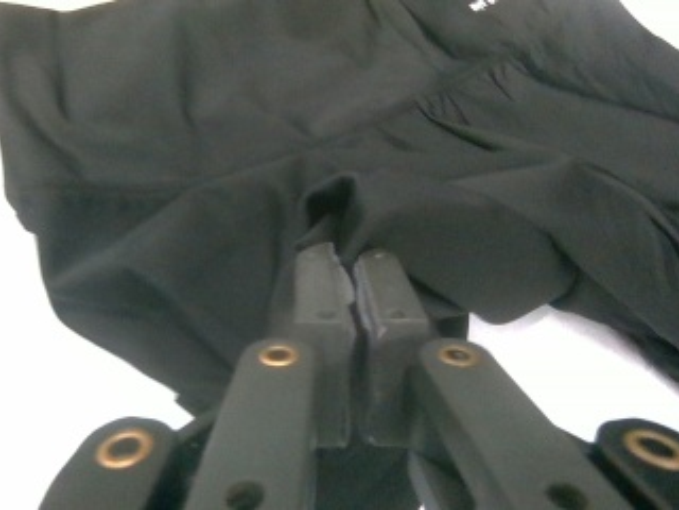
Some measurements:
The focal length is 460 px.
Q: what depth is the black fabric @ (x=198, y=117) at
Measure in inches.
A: Maybe 7.2 in.
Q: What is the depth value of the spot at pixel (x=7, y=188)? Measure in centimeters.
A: Depth: 14.4 cm.
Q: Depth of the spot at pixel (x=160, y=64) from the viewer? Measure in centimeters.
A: About 19.1 cm.
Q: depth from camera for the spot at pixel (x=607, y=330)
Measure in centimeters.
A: Depth: 18.1 cm.
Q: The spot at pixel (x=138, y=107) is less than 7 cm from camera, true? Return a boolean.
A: False
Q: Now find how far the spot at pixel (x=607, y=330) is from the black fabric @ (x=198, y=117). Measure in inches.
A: Estimated: 7.0 in.
